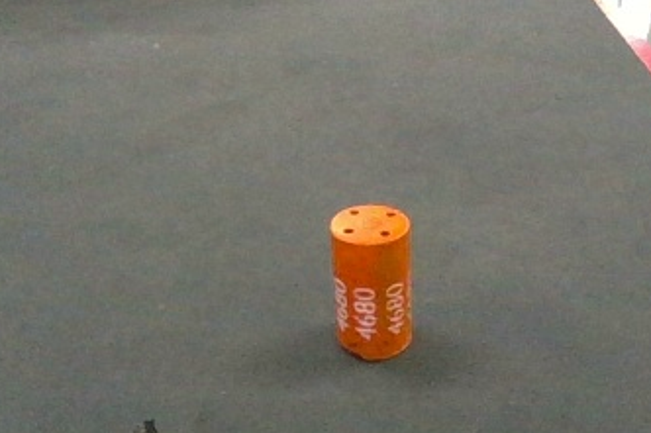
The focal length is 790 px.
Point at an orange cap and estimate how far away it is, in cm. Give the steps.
Pixel: (373, 283)
Opposite edges: (369, 204), (374, 361)
Size in pixels = sqrt((374 - 369)**2 + (361 - 204)**2) = 157 px
Physical size ~ 8.9 cm
Distance = focal length * physical size / size in pixels = 790 * 8.9 / 157 = 44.8 cm
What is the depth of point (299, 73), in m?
0.95
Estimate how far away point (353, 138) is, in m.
0.77
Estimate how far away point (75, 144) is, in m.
0.75
